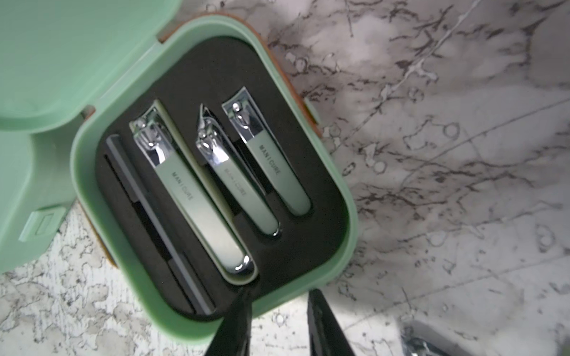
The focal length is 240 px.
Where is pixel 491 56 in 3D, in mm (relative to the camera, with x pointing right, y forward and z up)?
(77, 89, 42)

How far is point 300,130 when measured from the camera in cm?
9.7

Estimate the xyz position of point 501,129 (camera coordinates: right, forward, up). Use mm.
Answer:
(82, 92, 17)

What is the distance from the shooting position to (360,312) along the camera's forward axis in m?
0.112

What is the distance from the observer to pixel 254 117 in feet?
0.324

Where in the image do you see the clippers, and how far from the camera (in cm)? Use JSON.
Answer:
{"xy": [202, 221], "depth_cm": 10.6}

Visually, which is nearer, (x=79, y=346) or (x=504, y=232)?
(x=504, y=232)

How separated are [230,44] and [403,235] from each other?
0.104m

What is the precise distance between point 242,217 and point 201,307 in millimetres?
45

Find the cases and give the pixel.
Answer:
(342, 222)

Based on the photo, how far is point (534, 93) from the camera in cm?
8.8

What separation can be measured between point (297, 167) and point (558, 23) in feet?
0.339

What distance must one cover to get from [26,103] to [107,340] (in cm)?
13.3

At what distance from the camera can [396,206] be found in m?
0.103

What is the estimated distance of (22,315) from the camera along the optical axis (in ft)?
0.527

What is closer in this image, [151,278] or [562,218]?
[562,218]

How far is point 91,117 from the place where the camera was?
101 mm

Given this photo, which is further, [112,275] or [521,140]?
[112,275]

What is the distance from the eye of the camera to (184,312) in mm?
114
